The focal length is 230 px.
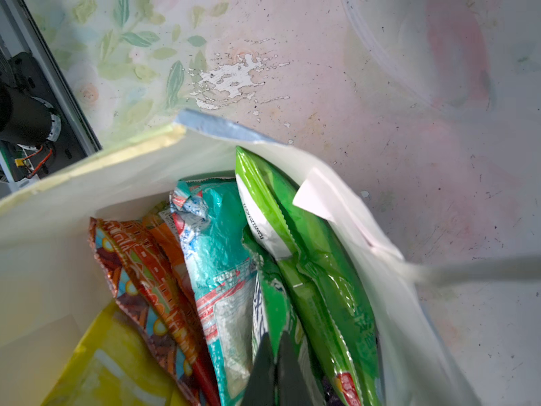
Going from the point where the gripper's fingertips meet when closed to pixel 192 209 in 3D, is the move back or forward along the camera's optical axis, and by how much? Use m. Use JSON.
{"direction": "forward", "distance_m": 0.022}

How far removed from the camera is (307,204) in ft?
0.331

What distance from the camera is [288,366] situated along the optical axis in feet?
0.235

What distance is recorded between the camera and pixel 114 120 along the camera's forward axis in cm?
33.8

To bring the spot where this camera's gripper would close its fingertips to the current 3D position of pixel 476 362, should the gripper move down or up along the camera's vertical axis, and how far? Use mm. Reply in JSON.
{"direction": "down", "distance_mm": 159}

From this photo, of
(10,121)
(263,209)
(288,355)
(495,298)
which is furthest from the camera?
(495,298)

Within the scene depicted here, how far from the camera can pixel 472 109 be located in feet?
1.100

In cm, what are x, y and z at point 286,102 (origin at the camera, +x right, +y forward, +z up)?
(2.4, 33.7, 13.6)

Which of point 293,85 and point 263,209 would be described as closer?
point 263,209

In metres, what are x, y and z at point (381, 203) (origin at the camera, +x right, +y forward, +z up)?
(0.160, 0.330, -0.001)

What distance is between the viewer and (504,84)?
33.6 centimetres

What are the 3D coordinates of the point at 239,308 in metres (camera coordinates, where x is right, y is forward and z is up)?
(-0.014, 0.105, -0.046)

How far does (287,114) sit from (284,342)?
0.304m

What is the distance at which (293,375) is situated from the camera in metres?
0.068

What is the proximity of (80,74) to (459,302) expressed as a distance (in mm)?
633

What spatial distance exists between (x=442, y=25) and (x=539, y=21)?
0.140 m

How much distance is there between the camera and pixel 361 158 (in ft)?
1.092

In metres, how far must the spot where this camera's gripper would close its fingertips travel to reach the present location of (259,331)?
0.006

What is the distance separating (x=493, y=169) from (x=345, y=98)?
23.4cm

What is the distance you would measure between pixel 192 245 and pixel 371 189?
0.290 m

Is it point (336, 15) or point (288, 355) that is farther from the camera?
point (336, 15)

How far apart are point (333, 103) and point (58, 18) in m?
0.421

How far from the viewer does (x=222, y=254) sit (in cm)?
10.9

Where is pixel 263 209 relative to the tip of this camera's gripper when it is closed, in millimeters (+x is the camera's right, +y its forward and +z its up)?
(-3, 13, 51)

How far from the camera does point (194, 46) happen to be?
340 millimetres

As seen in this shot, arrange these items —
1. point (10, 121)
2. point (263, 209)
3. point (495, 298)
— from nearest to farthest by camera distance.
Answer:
point (263, 209), point (10, 121), point (495, 298)
